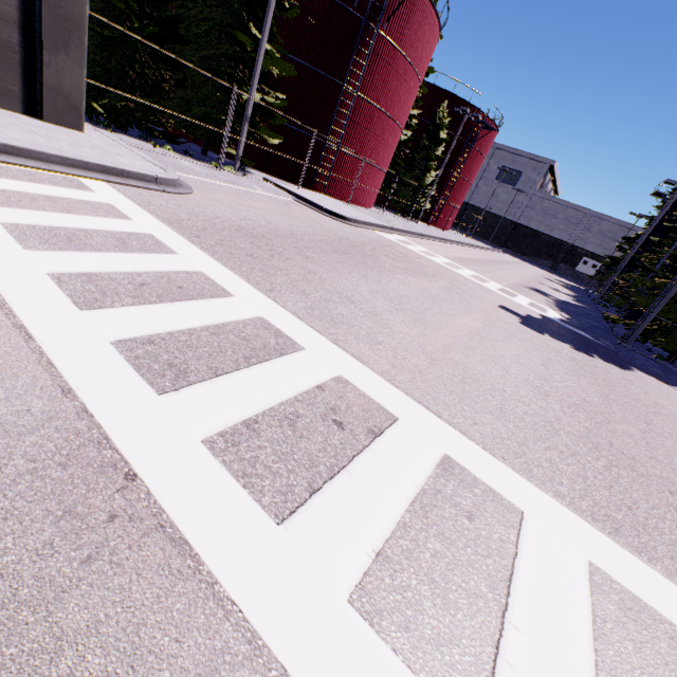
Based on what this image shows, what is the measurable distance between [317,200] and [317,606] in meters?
17.7

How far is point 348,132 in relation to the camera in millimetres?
21516

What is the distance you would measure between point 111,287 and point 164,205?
14.5ft

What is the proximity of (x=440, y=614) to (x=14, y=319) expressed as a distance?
3.91 m

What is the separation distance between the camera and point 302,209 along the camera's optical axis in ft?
47.0

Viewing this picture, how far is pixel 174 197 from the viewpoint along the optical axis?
8344 millimetres

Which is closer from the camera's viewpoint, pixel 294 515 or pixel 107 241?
pixel 294 515

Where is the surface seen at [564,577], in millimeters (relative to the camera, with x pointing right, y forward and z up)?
(1764, 2645, -1864)

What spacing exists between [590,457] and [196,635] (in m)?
5.01

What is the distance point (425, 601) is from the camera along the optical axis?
6.86 ft

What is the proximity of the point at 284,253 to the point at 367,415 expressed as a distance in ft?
16.9

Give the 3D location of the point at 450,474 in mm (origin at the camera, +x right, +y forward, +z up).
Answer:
(1053, 3195, -1283)

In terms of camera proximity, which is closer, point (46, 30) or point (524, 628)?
point (524, 628)

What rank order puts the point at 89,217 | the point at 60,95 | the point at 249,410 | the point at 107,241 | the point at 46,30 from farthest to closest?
the point at 60,95
the point at 46,30
the point at 89,217
the point at 107,241
the point at 249,410

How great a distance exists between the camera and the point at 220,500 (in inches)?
85.2

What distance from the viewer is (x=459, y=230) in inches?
2682

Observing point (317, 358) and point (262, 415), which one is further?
point (317, 358)

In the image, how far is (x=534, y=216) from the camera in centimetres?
6116

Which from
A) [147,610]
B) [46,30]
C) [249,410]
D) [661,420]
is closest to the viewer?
[147,610]

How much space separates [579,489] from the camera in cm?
378

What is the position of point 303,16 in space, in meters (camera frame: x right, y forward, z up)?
(-1.86, 17.78, 16.92)

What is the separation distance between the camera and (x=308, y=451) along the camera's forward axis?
280cm

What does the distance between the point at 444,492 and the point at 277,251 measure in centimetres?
612
